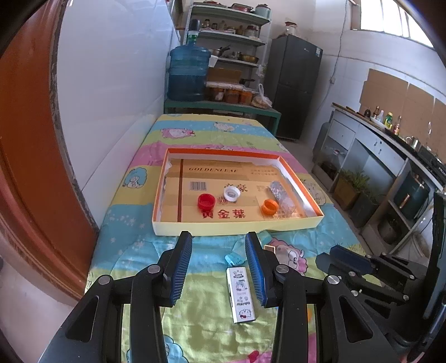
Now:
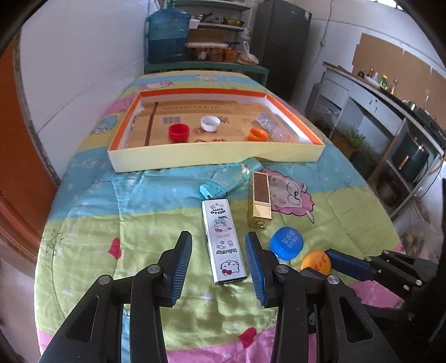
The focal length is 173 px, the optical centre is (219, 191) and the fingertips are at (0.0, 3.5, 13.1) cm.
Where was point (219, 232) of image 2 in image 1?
[239, 291]
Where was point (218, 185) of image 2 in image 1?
[239, 256]
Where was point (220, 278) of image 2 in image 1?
[238, 320]
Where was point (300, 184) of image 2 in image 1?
[299, 251]
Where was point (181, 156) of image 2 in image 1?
[211, 230]
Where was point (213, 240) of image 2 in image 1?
[235, 296]
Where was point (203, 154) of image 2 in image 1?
[227, 229]
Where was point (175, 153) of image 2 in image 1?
[207, 228]
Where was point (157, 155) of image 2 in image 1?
[192, 228]
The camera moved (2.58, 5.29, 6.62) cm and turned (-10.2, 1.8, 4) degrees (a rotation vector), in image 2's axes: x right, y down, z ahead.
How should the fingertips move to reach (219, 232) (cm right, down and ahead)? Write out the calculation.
In image 1: (239, 291)
Lens distortion: too large to triangulate
Depth ≈ 14.3 cm
Right of the camera = (x - centre x) * depth / focal length = (219 - 219) * 14.3 / 173 = 0.0 cm
Down from the camera = (y - centre y) * depth / focal length = (232 - 191) * 14.3 / 173 = 3.4 cm
From the fingertips = (right, down, depth) - fingertips = (0.0, 3.4, 14.3) - (0.0, 3.5, 13.1) = (0.0, -0.1, 1.2) cm
If I closed now, would that point be between the fingertips? maybe
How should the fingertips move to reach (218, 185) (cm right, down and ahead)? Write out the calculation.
In image 1: (239, 256)
Lens distortion: too large to triangulate
Depth ≈ 17.8 cm
Right of the camera = (x - centre x) * depth / focal length = (218 - 219) * 17.8 / 173 = -0.1 cm
Down from the camera = (y - centre y) * depth / focal length = (185 - 191) * 17.8 / 173 = -0.6 cm
From the fingertips = (right, down, depth) - fingertips = (-0.1, -0.6, 17.8) - (0.0, 3.5, 13.1) = (-0.1, -4.1, 4.7) cm
If I closed now, would that point be between the fingertips? no
